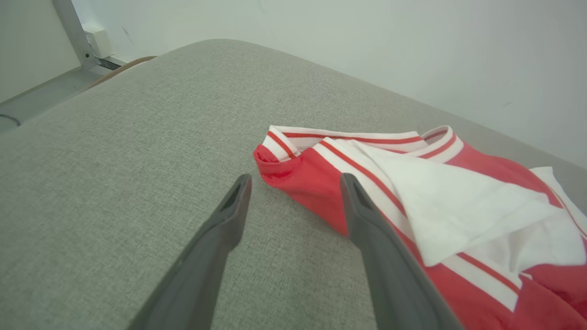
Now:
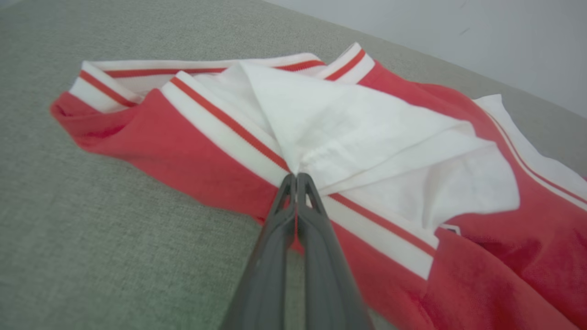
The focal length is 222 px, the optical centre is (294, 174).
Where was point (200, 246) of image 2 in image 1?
[332, 264]
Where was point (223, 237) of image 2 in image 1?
[348, 259]
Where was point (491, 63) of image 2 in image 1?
[536, 133]
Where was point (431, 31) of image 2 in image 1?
[478, 102]
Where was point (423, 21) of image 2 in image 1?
[471, 94]
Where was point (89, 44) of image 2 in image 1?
[230, 102]
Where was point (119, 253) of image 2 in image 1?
[276, 261]
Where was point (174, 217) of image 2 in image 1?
[311, 238]
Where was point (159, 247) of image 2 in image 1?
[304, 260]
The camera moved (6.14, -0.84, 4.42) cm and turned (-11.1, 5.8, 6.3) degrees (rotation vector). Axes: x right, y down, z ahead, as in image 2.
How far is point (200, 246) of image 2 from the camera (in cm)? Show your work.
Match in image 1: (332, 264)
Lens distortion: small
With the camera's turn undone = (332, 264) rotated by (11.1, -5.8, -6.3) degrees = (314, 213)
Disparity in x = 314 - 200 = 114 px
Pixels from centre = 314 - 294 = 20 px
Depth = (focal length * move right - pixels from centre * move ahead) / disparity = (222 * 6.14 - 20 * 4.42) / 114 = (1363.08 - 88.4) / 114 = 1274.68 / 114 = 11.2 cm
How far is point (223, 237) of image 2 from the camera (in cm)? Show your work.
Match in image 1: (348, 259)
Lens distortion: small
With the camera's turn undone = (348, 259) rotated by (11.1, -5.8, -6.3) degrees = (329, 207)
Disparity in x = 329 - 223 = 106 px
Pixels from centre = 329 - 294 = 35 px
Depth = (focal length * move right - pixels from centre * move ahead) / disparity = (222 * 6.14 - 35 * 4.42) / 106 = (1363.08 - 154.7) / 106 = 1208.38 / 106 = 11.4 cm
